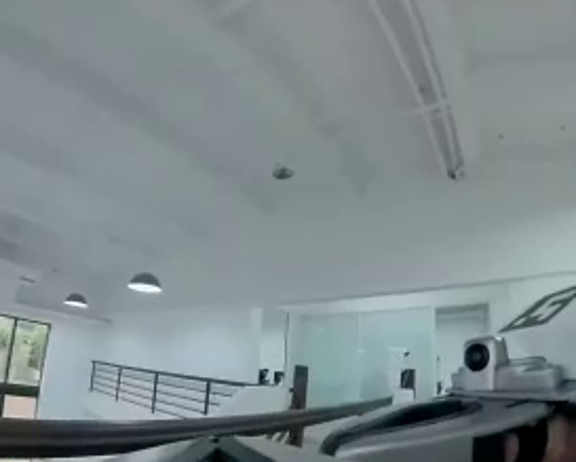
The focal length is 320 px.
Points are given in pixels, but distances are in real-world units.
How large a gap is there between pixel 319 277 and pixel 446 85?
274.0 centimetres

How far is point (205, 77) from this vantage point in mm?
2863

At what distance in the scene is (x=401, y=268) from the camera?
4.001 metres

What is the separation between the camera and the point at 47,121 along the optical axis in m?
2.952

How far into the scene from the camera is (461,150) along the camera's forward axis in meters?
3.424

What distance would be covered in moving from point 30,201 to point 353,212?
4783 millimetres

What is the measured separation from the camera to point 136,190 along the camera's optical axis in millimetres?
4255

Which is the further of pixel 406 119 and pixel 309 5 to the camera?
pixel 406 119

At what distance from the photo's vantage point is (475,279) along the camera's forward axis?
3.550 metres

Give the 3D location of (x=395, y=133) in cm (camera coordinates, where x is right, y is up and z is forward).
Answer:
(119.7, 107.4, 358.8)

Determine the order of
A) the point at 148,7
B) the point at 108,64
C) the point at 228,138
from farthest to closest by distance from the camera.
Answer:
the point at 228,138 > the point at 108,64 > the point at 148,7

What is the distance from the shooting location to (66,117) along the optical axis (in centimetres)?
297.6

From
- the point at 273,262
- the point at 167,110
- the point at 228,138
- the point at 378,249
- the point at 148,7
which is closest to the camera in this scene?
the point at 148,7

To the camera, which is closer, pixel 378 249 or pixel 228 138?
pixel 228 138

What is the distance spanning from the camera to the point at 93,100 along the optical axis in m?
2.881

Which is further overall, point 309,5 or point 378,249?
point 378,249

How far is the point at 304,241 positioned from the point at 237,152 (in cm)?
159.8

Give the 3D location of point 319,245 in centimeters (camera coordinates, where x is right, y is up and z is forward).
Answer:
(44.4, -20.2, 454.4)

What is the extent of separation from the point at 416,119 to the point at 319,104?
103.0 centimetres

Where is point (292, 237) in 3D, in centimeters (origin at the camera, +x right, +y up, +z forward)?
(6.6, -9.1, 478.4)

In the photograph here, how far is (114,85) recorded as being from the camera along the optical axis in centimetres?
278.7

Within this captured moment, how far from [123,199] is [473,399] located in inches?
193.93

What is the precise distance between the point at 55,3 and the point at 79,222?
139.08 inches
